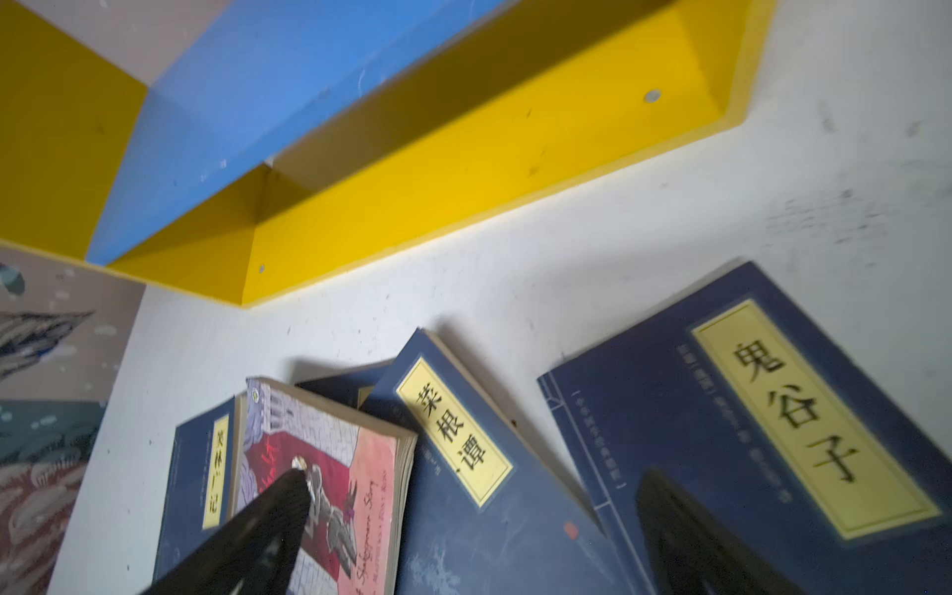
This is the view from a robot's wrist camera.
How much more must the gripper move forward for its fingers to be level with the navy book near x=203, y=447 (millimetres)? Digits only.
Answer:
186
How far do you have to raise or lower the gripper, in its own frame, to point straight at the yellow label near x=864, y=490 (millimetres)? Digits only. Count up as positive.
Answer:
-33
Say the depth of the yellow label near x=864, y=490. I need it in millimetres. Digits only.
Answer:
128
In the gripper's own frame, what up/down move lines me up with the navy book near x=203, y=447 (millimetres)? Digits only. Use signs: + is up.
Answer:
-206
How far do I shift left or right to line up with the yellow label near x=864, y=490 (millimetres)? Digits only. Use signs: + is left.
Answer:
-151
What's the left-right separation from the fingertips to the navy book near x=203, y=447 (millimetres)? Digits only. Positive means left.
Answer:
281
